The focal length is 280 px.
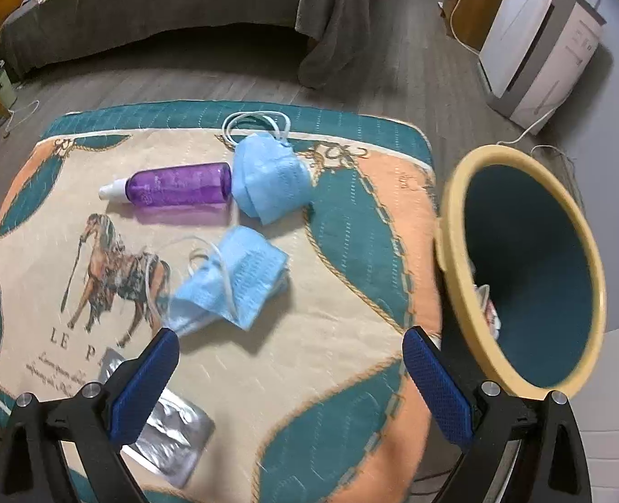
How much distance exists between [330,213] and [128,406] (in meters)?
0.181

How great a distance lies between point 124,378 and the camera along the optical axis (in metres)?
0.066

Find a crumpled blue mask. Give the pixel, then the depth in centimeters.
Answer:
(231,285), 15.9 centimeters

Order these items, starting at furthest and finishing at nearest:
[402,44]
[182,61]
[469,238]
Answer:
[402,44], [182,61], [469,238]

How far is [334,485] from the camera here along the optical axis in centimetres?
13.3

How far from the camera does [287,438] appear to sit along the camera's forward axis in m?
0.147

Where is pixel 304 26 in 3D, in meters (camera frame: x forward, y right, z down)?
(0.468, 0.000, -0.494)

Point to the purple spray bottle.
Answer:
(179, 190)

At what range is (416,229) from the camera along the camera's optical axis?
0.688 feet

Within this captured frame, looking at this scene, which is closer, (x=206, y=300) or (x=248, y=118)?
(x=206, y=300)

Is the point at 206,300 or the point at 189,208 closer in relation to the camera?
the point at 206,300

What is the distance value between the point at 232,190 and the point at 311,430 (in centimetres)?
17.2

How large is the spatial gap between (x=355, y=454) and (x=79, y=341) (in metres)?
0.224

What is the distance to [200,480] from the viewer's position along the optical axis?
129mm

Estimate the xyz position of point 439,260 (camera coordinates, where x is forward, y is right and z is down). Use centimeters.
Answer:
(18.6, 9.4, 0.6)

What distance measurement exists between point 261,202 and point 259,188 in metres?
0.010

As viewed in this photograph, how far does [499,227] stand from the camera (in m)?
0.314

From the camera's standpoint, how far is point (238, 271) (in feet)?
0.529

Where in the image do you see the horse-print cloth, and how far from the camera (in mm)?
(340, 344), 174 mm

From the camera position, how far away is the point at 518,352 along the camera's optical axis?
287 mm
